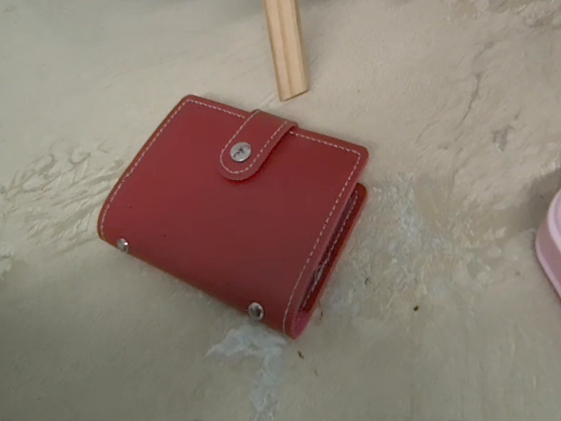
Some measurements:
depth from camera for the spot at pixel (144, 206)
Answer in cm. Leave out the unit.

22.7

What's the range from the camera to the red wallet seen at (236, 213) (cm)? Leave out the unit.

21.2

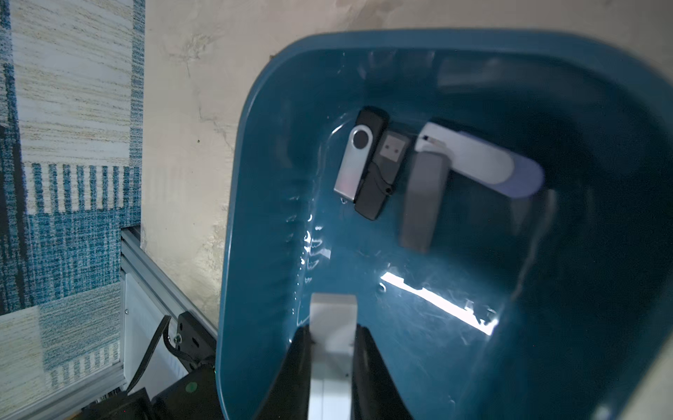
depth from camera for the spot at pixel (331, 309)
Answer in cm. Leave out the unit.

8.4

What's the range from the camera to the black drive seen at (379, 181) (cm)? Leave out the unit.

14.9

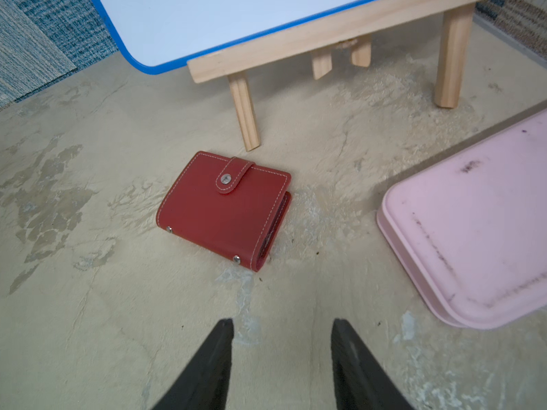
depth from camera for the red wallet seen at (226, 209)
Answer in cm. Leave out the unit.

19.6

What's the range from the camera to the spot at pixel (58, 256) (cm)? Leave out the unit.

24.7

